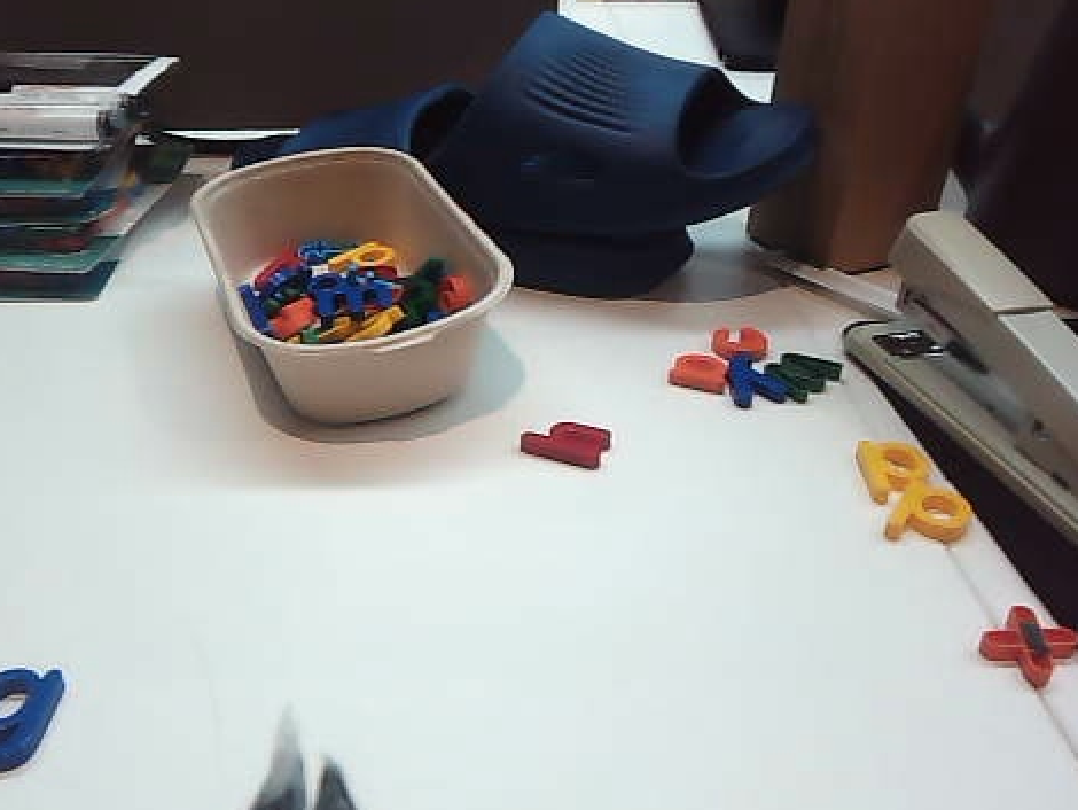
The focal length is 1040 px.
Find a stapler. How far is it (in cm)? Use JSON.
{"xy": [980, 352], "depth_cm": 39.3}
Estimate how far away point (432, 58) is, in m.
0.670
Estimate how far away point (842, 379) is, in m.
0.447
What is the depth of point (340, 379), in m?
0.395
